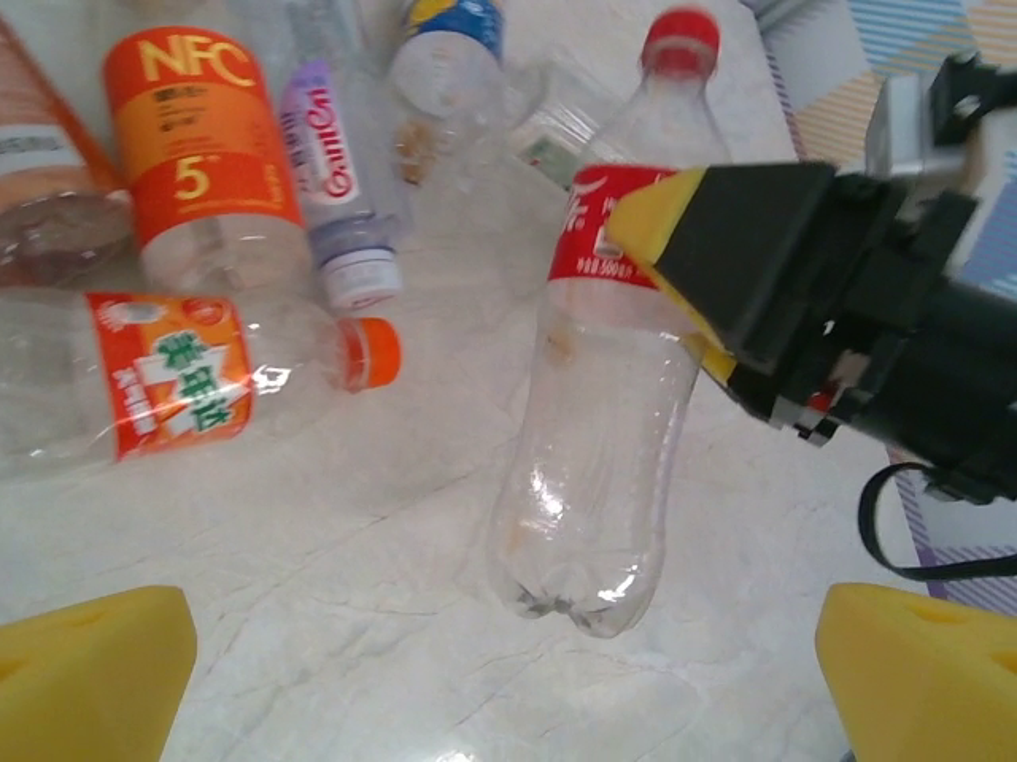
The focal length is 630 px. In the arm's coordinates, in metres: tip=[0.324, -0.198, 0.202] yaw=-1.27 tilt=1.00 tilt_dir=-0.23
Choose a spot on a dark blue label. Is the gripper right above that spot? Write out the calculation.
Dark blue label: at (485, 23)
Where the gripper would land: (196, 618)
Error right in the image ≈ 0.077 m
Error up in the image ≈ 0.282 m
Image right, in the arm's axes = (cos(yaw), sin(yaw)) = (cos(-1.27), sin(-1.27)) = (0.296, -0.955)
Image up, in the arm's axes = (-sin(yaw), cos(yaw)) = (0.955, 0.296)
Move = error right · image right + error up · image up = 0.077 · (0.296, -0.955) + 0.282 · (0.955, 0.296) = (0.292, 0.010) m
Goal = tip + move = (0.324, -0.198) + (0.292, 0.010) = (0.616, -0.188) m
Distance to move = √(0.292² + 0.010²) = 0.292 m
Lined up (within 0.02 m)? 0.292 ≥ 0.02, so no
